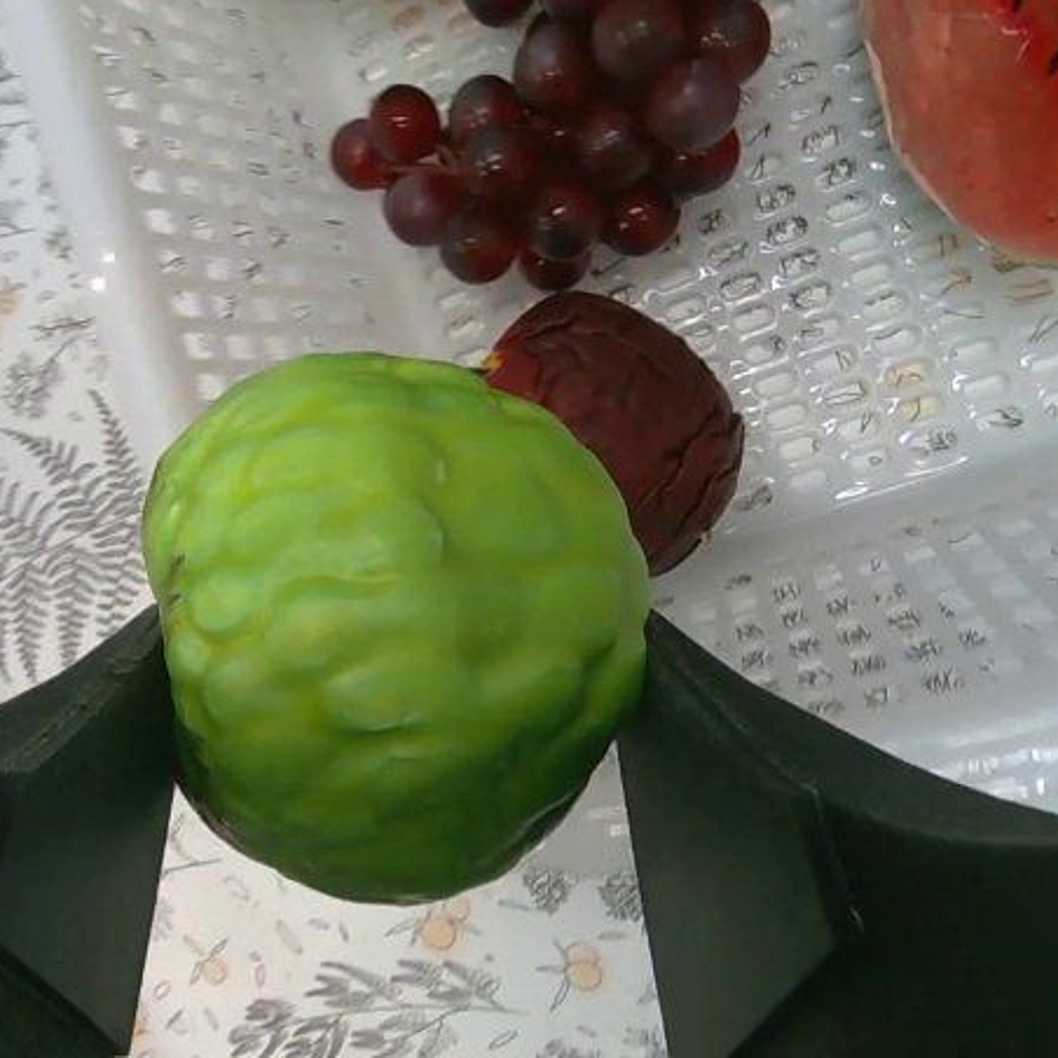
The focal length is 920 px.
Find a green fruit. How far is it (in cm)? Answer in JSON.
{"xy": [392, 591], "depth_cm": 10.0}
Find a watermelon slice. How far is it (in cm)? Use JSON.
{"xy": [1024, 76], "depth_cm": 18.2}
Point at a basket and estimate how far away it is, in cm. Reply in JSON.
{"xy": [883, 450], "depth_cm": 24.3}
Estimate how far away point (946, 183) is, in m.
0.205
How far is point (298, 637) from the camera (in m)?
0.101
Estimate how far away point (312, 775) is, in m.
0.102
